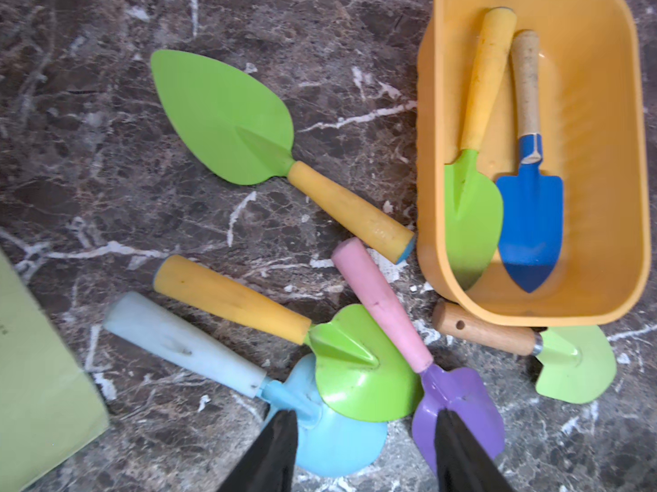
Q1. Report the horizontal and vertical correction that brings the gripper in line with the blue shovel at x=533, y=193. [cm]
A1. Right 14.4 centimetres, then up 1.6 centimetres.

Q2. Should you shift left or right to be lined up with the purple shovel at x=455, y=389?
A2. Right.

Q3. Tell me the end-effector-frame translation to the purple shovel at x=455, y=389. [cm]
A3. Right 6.5 centimetres, then down 9.3 centimetres, then forward 9.2 centimetres.

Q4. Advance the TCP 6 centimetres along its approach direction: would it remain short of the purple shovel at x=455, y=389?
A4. Yes.

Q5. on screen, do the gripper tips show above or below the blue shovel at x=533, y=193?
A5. Below.

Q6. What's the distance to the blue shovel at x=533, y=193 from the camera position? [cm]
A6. About 25.9 centimetres.

